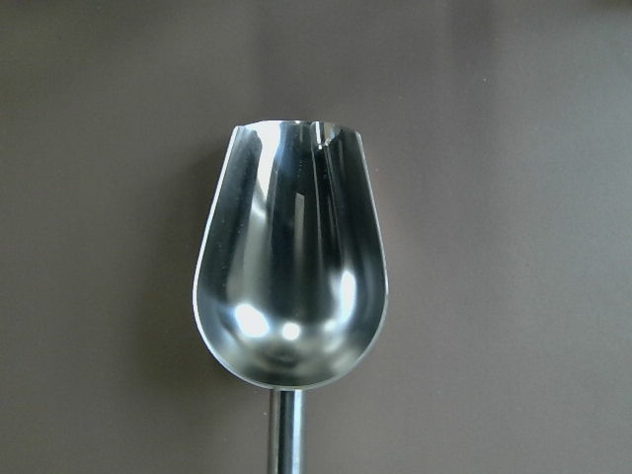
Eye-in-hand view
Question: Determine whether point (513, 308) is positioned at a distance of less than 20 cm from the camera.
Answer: No

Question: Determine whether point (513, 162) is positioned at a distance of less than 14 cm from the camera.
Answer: No

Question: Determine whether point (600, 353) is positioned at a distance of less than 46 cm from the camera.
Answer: Yes

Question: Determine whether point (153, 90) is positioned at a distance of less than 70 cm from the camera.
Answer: Yes

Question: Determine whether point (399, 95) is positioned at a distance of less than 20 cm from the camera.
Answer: No

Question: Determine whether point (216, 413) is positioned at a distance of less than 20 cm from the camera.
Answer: No

